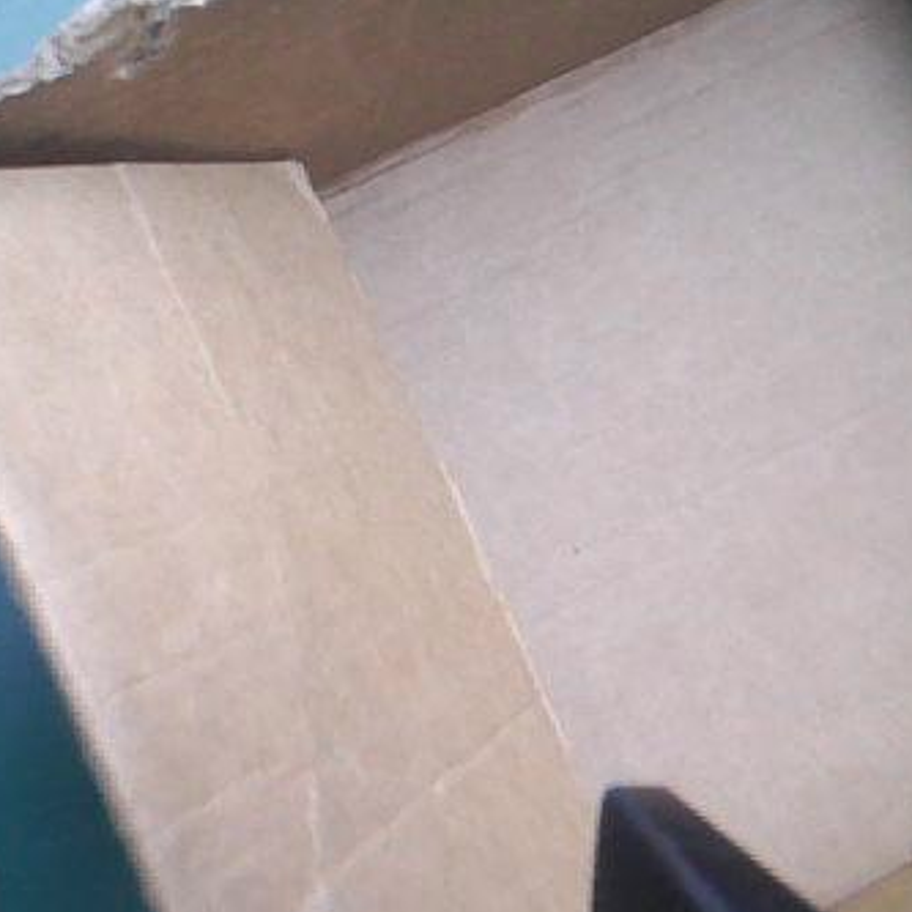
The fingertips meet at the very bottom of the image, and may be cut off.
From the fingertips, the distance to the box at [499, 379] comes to 0.18 m.
